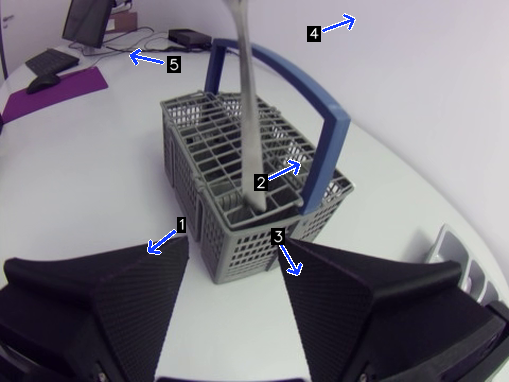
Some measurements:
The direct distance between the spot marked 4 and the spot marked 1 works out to 73.3 cm.
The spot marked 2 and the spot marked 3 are 16.1 cm apart.
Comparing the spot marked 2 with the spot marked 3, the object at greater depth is the spot marked 2.
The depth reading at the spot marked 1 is 7.9 cm.
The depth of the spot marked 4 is 51.1 cm.
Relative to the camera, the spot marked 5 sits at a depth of 74.6 cm.
